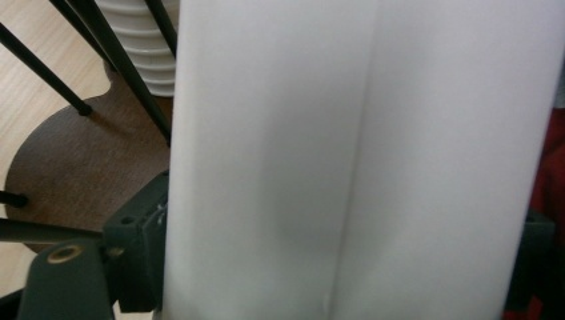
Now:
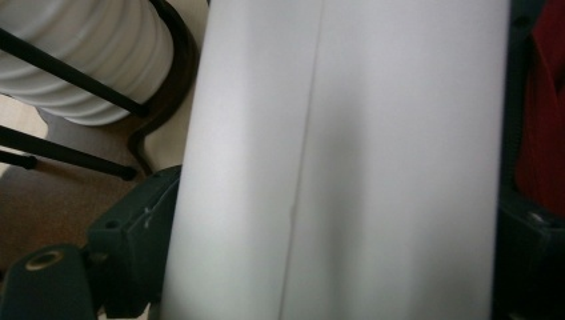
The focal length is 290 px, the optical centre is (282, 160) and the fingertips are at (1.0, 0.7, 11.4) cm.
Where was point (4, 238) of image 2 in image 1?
[41, 169]
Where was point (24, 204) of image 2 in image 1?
[69, 144]
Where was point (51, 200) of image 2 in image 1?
[96, 147]
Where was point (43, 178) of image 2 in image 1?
[93, 126]
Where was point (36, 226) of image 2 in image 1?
[75, 165]
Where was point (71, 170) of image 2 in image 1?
[122, 125]
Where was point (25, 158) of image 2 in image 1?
[83, 104]
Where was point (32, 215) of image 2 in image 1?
[74, 155]
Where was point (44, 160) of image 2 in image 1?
[99, 112]
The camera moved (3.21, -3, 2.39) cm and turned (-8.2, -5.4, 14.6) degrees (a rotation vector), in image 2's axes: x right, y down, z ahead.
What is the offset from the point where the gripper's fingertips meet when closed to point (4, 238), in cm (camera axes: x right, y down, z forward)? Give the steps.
Match in image 1: (41, 169)
Lens distortion: small
Corrected for the turn = (41, 169) rotated by (8.2, 5.4, -14.6) degrees = (90, 181)
Disparity in x = 90 - 4 = 86 px
Pixels from centre = 90 - 282 = -192 px
Depth = (focal length * move right - pixels from centre * move ahead) / disparity = (290 * 3.21 - (-192) * 2.39) / 86 = (930.9 - (-458.88)) / 86 = 1389.78 / 86 = 16.2 cm
Right of the camera ≈ -15.7 cm
Down from the camera ≈ 4.4 cm
Offset = (right, down, depth) - fingertips = (-15.7, 4.4, 16.2) - (1.0, 0.7, 11.4) = (-16.7, 3.7, 4.8) cm
Would the fingertips close on that exact spot? no
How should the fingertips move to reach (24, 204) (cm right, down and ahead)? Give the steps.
Match in image 1: (69, 144)
Lens distortion: small
Corrected for the turn = (69, 144) rotated by (8.2, 5.4, -14.6) degrees = (105, 153)
Disparity in x = 105 - 24 = 81 px
Pixels from centre = 105 - 282 = -177 px
Depth = (focal length * move right - pixels from centre * move ahead) / disparity = (290 * 3.21 - (-177) * 2.39) / 81 = (930.9 - (-423.03)) / 81 = 1353.93 / 81 = 16.7 cm
Right of the camera ≈ -15.0 cm
Down from the camera ≈ 2.6 cm
Offset = (right, down, depth) - fingertips = (-15.0, 2.6, 16.7) - (1.0, 0.7, 11.4) = (-16.0, 1.9, 5.3) cm
Would the fingertips close on that exact spot? no
